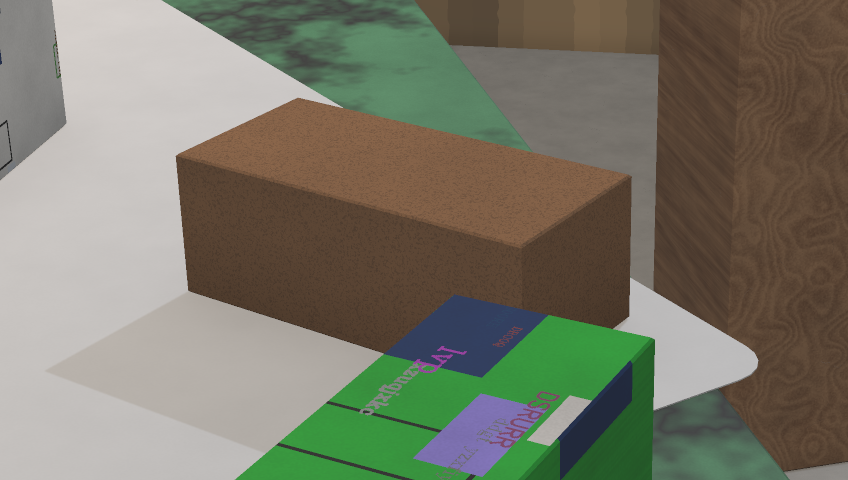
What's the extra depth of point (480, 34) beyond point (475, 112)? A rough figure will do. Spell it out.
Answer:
two thousand six hundred sixty-six millimetres
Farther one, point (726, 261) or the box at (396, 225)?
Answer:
point (726, 261)
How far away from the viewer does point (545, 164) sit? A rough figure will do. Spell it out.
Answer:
six hundred seventy-one millimetres
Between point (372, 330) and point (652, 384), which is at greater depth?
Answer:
point (372, 330)
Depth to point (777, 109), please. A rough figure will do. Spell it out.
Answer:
one thousand nine hundred fifty-two millimetres
